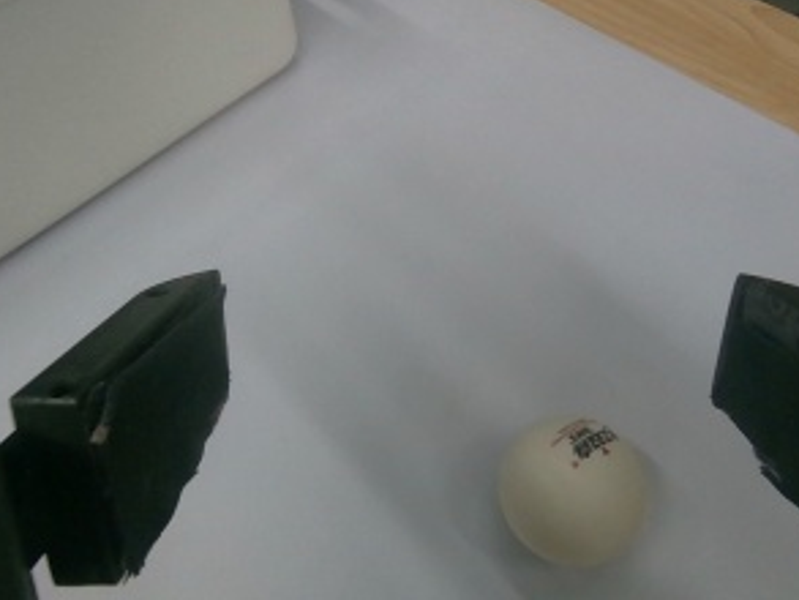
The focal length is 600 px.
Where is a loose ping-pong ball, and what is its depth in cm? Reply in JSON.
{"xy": [571, 486], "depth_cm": 15.0}
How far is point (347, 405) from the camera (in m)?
0.204
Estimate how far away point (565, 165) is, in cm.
24.9
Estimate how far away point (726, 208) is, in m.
0.233
